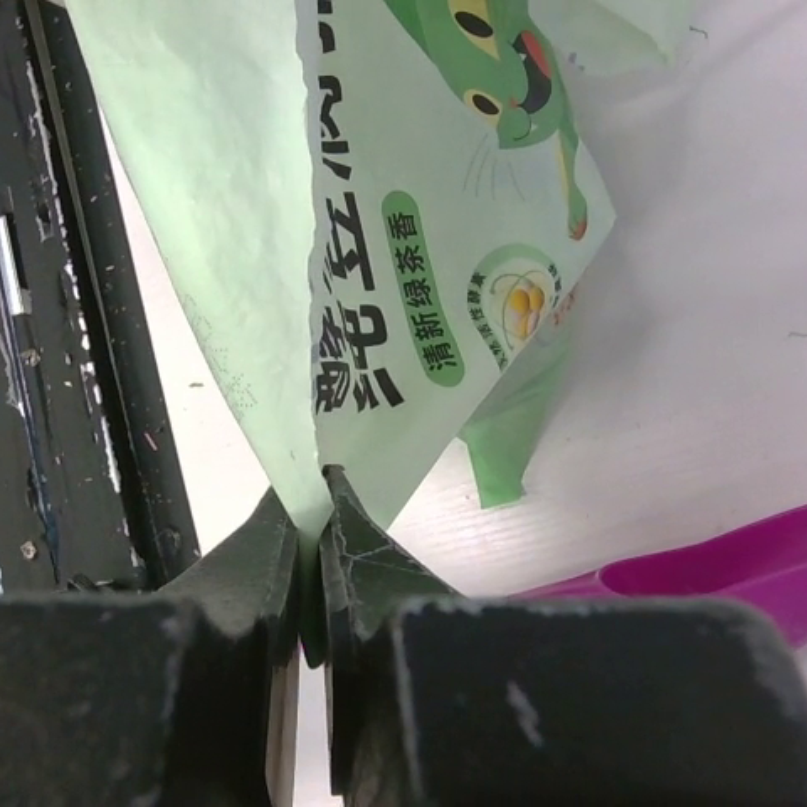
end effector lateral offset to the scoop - Right: 166 millimeters.
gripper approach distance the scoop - 19 millimeters.
